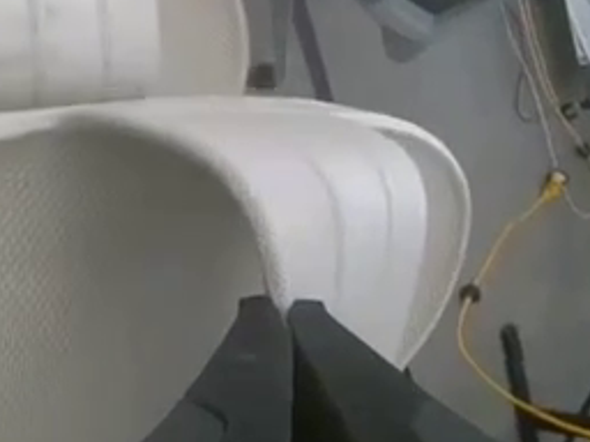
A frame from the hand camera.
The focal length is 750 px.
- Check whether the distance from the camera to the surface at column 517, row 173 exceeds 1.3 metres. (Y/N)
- Y
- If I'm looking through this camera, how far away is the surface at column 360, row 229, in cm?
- 14.2 centimetres
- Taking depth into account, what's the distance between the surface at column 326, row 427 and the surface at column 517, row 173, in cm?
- 286.3 centimetres
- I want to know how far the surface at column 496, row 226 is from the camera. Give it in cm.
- 269.1 centimetres
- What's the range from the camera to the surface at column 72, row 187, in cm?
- 14.5 centimetres
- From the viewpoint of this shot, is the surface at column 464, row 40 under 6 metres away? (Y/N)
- Y
